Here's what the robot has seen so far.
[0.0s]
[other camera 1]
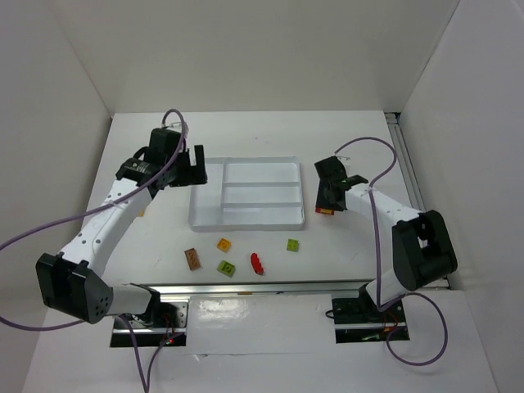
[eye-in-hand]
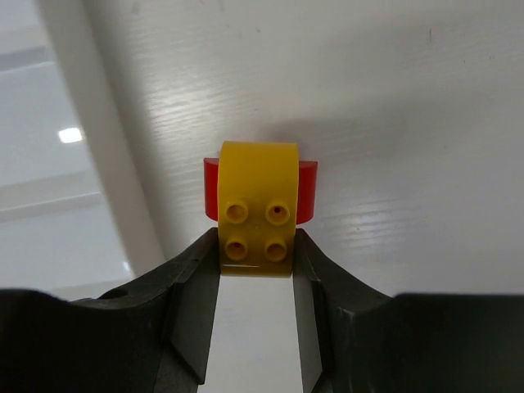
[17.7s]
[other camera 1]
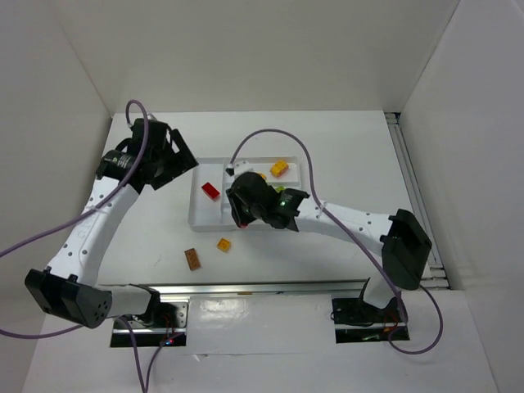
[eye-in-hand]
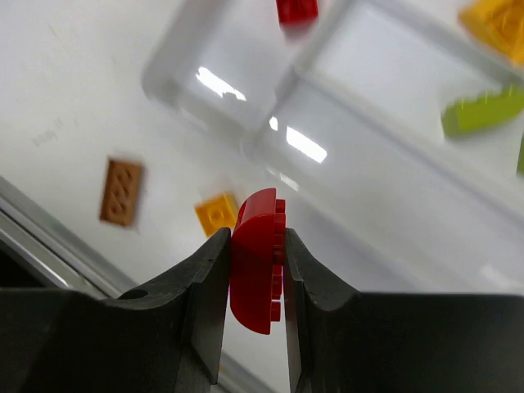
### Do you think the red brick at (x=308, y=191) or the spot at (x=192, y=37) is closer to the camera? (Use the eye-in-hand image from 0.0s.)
the red brick at (x=308, y=191)

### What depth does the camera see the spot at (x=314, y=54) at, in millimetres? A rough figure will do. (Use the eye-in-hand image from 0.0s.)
172 millimetres

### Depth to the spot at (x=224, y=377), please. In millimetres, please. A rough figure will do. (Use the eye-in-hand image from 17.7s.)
311 millimetres

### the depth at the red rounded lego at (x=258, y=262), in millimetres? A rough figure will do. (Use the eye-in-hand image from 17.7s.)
139 millimetres

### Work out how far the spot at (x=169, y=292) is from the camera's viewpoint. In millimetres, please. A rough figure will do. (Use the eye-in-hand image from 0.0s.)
76 millimetres

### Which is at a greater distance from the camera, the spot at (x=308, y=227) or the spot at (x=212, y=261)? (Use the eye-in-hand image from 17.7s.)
the spot at (x=308, y=227)

